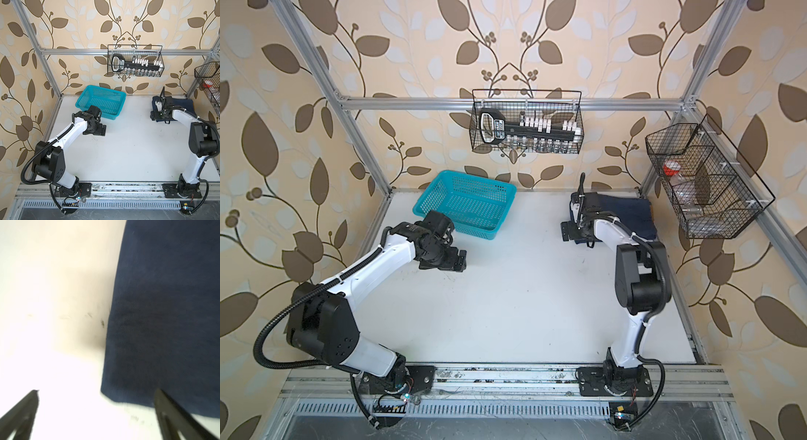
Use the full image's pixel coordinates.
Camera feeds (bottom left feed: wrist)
Query: How far forward along the approach axis does the trousers at (192, 315) sit relative to the gripper's fingertips?
Result: Around 5.9 centimeters.
Query: In which direction and by how much should the end effector translate sideways to align with the trousers at (192, 315)?
Result: Right 10.4 centimeters.
Query: Should the gripper go up or down in the onboard camera view so it's aimed squarely at the trousers at (192, 315)?
Result: Up.
